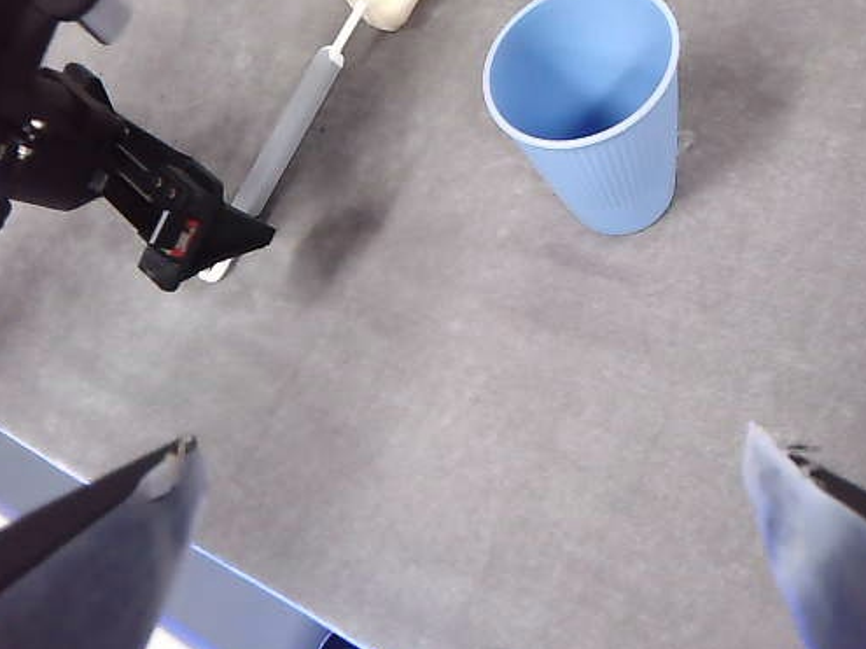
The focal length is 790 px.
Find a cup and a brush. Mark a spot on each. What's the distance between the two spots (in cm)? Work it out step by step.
Cup: pixel (592, 107), depth ≈ 40.1 cm
Brush: pixel (308, 107), depth ≈ 50.6 cm
Gap across the image ≈ 16.9 cm
Depth gap = 50.6 − 40.1 = 10.5 cm
Distance = √(gap across the image² + depth gap²) = √(16.9² + 10.5²) = 19.9 cm
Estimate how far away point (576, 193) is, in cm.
36.1
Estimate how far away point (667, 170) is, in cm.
37.1
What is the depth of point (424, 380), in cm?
41.7
